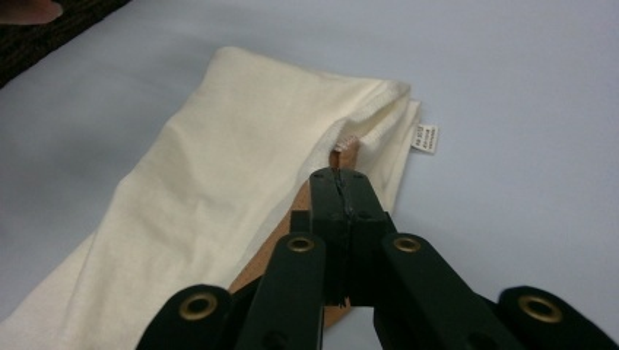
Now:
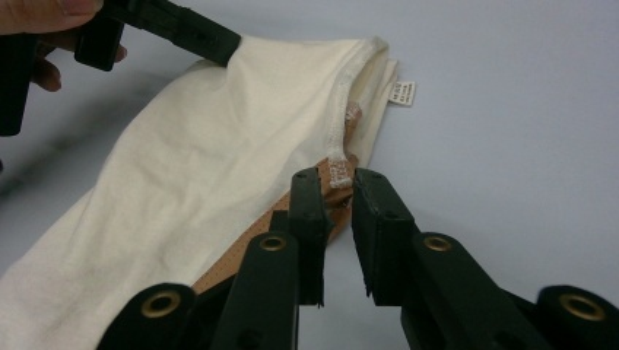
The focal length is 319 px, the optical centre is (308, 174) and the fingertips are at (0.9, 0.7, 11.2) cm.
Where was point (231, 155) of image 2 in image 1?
[241, 204]
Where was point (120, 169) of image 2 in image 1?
[120, 222]
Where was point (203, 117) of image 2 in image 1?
[208, 161]
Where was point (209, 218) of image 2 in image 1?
[220, 278]
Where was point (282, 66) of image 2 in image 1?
[296, 100]
